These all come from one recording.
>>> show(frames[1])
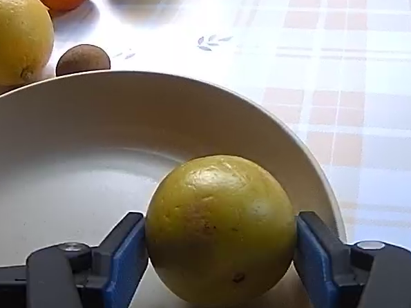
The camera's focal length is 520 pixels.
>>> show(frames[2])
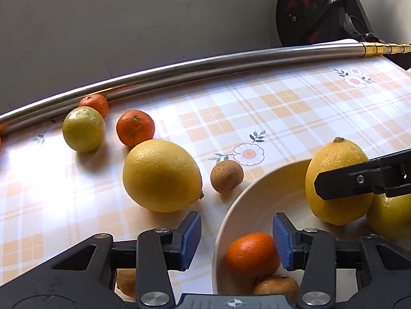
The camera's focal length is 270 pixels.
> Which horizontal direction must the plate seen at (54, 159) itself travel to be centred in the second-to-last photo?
right
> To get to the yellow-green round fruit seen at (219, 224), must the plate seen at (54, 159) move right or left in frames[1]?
right
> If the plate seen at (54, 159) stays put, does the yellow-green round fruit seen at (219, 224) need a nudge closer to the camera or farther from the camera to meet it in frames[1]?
farther
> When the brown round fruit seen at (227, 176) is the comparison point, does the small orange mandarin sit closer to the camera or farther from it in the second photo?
closer
